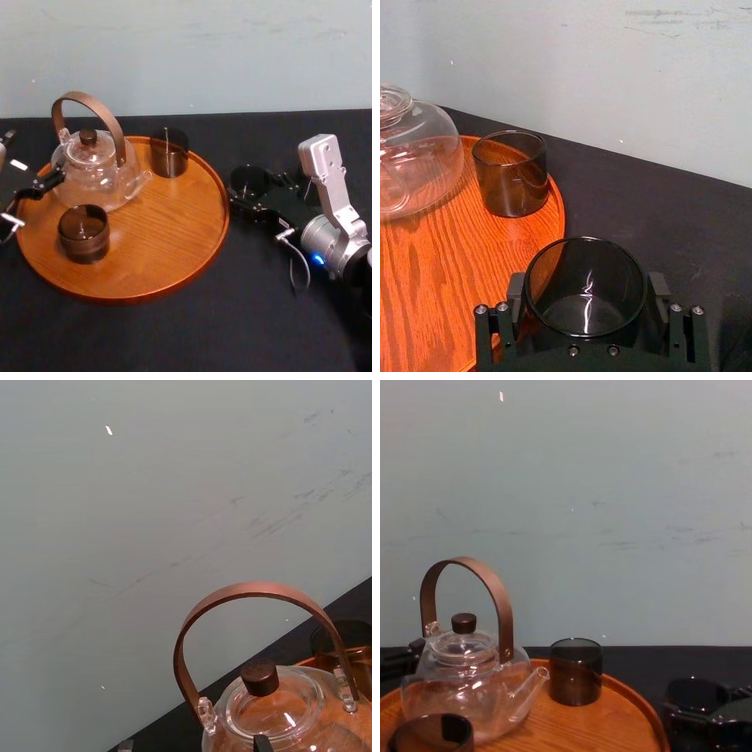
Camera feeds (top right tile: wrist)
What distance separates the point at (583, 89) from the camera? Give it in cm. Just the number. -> 38.5
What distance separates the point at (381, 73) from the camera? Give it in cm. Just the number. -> 59.1
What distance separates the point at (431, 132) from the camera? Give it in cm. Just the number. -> 28.5
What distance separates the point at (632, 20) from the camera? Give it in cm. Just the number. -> 31.7
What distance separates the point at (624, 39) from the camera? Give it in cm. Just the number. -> 33.1
